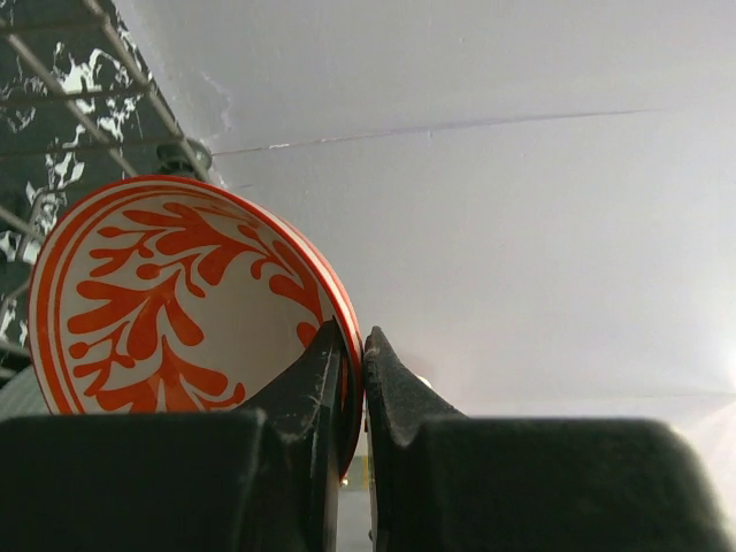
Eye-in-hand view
<question>What's the as-the-crow-flies distance from the red-orange bowl near (173,300) to the white wall near (518,207) in cm? Tell me briefly.</question>
<answer>The distance is about 48.0 centimetres.</answer>
<question>Is the red-orange bowl near (173,300) or the white wall near (518,207) the nearer one? Tell me briefly.</question>
<answer>The red-orange bowl, by the look of it.</answer>
<question>Can you tell how far the spot at (33,326) is from the camera in cm? Tell me briefly.</question>
<answer>The spot at (33,326) sits about 15.3 centimetres away.</answer>
<question>Given the spot at (508,176) and the spot at (511,468), return the one farther from the camera. Tell me briefly.</question>
<answer>The spot at (508,176), I'd say.</answer>
<question>how far between the spot at (323,224) and the spot at (476,120)
[cm] Tell me briefly.</question>
<answer>Roughly 22.0 centimetres.</answer>
<question>How much is the distance from the spot at (294,349) to the spot at (508,176) in cm? Tell me briefly.</question>
<answer>42.9 centimetres</answer>
